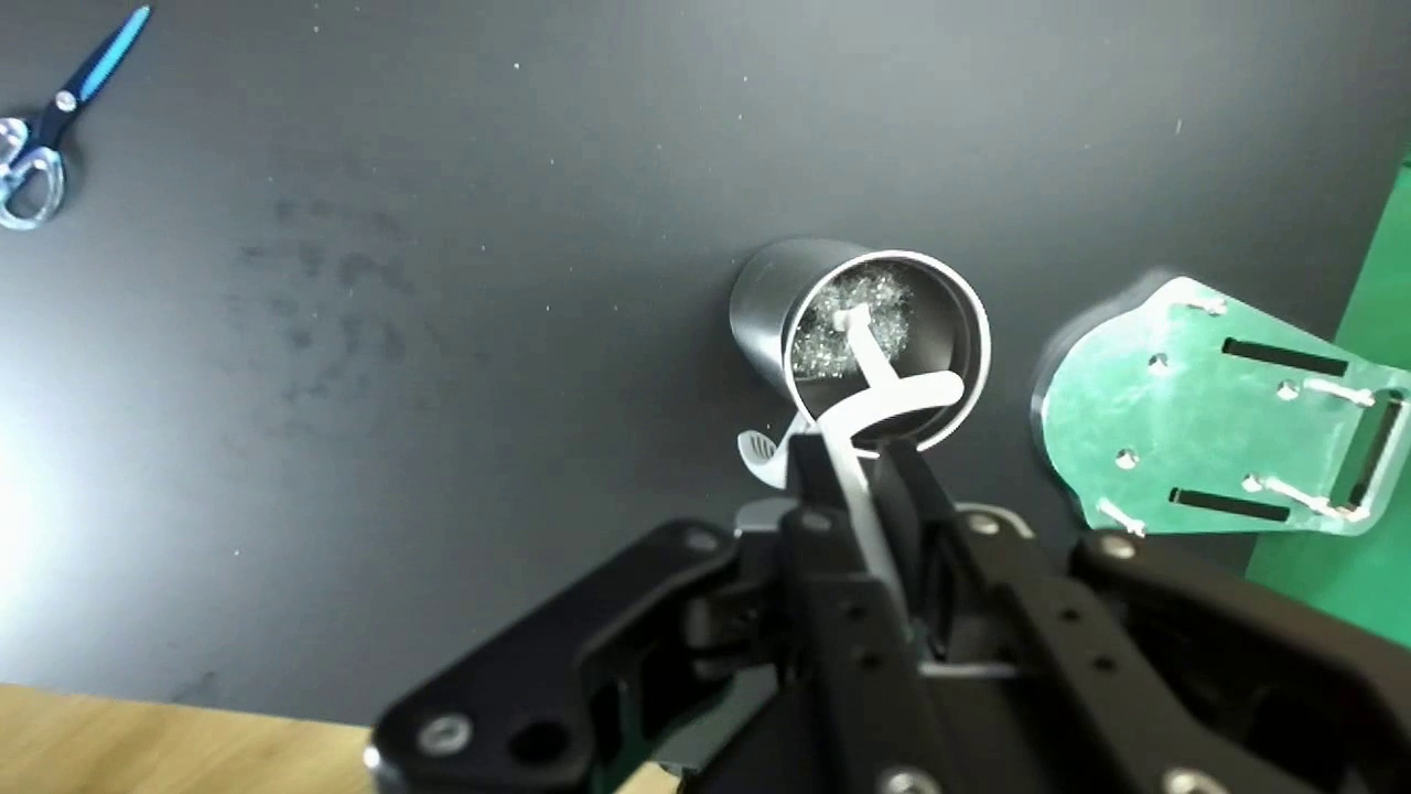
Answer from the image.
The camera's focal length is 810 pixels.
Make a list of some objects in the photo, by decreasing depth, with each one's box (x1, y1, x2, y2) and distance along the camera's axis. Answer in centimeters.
green plate: [1036, 278, 1411, 535]; 57.4 cm
blue scissors: [0, 6, 150, 230]; 49.5 cm

